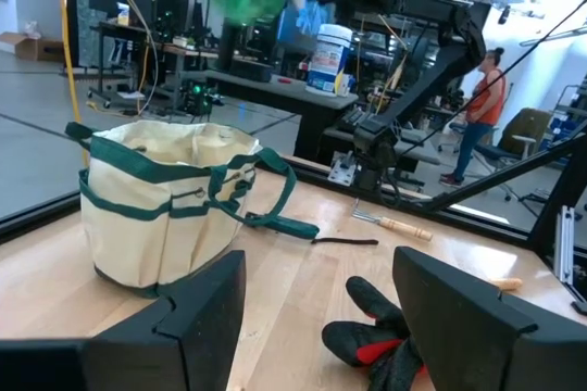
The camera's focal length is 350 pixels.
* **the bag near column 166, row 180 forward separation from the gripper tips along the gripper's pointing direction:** 19.0 centimeters
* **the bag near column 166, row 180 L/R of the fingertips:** left
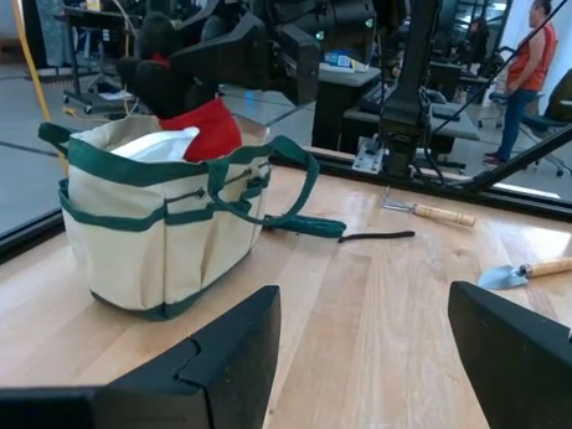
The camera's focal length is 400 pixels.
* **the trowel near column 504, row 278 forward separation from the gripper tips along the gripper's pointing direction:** 34.1 centimeters
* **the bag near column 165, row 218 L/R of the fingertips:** left
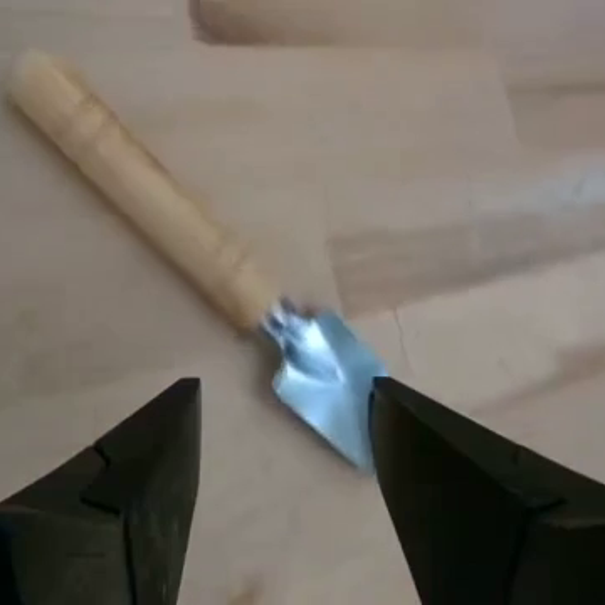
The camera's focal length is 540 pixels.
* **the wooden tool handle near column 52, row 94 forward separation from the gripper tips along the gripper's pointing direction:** 5.7 centimeters
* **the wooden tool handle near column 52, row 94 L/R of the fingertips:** left
